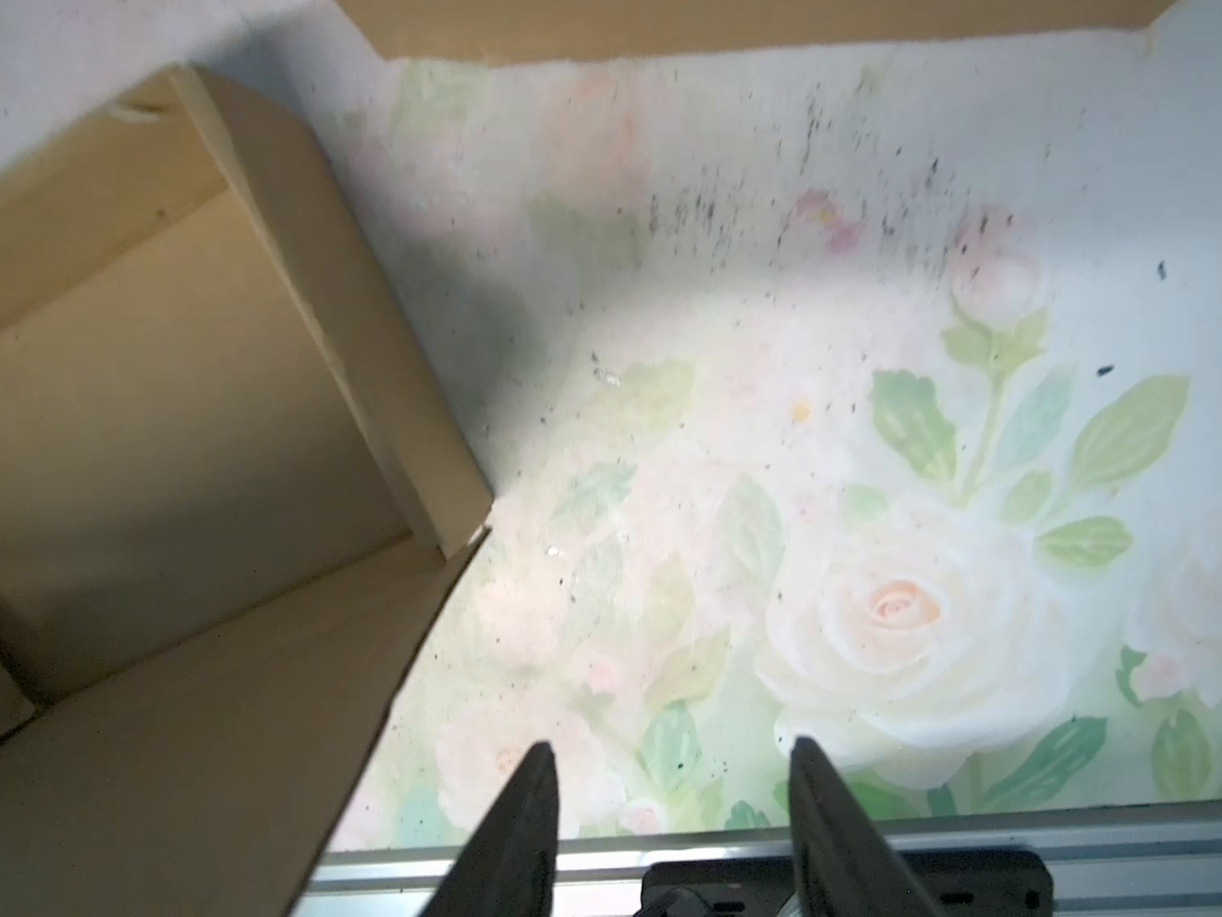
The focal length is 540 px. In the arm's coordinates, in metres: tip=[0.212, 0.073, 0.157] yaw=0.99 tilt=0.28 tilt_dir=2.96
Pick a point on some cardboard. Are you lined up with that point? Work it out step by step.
Cardboard: pixel (496, 10)
Where the gripper would land: (696, 506)
Offset right in the picture ≈ -0.068 m
Offset up in the picture ≈ 0.169 m
Picture right, in the arm's axes = (cos(yaw), sin(yaw)) = (cos(0.99), sin(0.99)) = (0.549, 0.836)
Picture up, in the arm's axes = (-sin(yaw), cos(yaw)) = (-0.836, 0.549)
Move = offset right × picture right + offset up × picture up = -0.068 × (0.549, 0.836) + 0.169 × (-0.836, 0.549) = (-0.179, 0.036) m
Target = tip + move = (0.212, 0.073) + (-0.179, 0.036) = (0.033, 0.109) m
Distance to move = √((-0.179)² + 0.036²) = 0.183 m
Lined up (within 0.02 m)? 0.183 ≥ 0.02, so no
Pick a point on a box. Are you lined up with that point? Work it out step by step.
Box: pixel (183, 466)
Where the gripper would land: (696, 506)
Offset right in the picture ≈ -0.238 m
Offset up in the picture ≈ 0.014 m
Picture right, in the arm's axes = (cos(yaw), sin(yaw)) = (cos(0.99), sin(0.99)) = (0.549, 0.836)
Picture up, in the arm's axes = (-sin(yaw), cos(yaw)) = (-0.836, 0.549)
Move = offset right × picture right + offset up × picture up = -0.238 × (0.549, 0.836) + 0.014 × (-0.836, 0.549) = (-0.142, -0.191) m
Target = tip + move = (0.212, 0.073) + (-0.142, -0.191) = (0.070, -0.118) m
Distance to move = √((-0.142)² + (-0.191)²) = 0.238 m
Lined up (within 0.02 m)? 0.238 ≥ 0.02, so no
